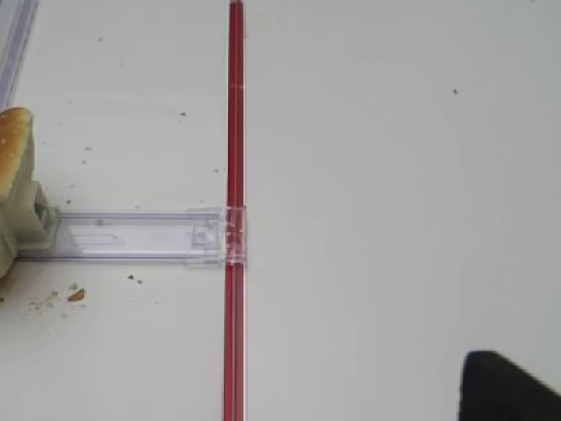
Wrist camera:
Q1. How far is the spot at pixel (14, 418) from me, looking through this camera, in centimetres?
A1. It's 32.1 cm away.

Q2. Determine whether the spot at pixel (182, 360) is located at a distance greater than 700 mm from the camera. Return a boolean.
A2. False

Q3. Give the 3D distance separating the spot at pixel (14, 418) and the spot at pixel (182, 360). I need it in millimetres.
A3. Just about 85 mm.

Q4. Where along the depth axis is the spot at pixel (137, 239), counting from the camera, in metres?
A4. Looks like 0.380 m.

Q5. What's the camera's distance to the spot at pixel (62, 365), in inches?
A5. I'd say 13.3 in.

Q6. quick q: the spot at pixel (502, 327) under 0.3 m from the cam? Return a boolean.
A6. False

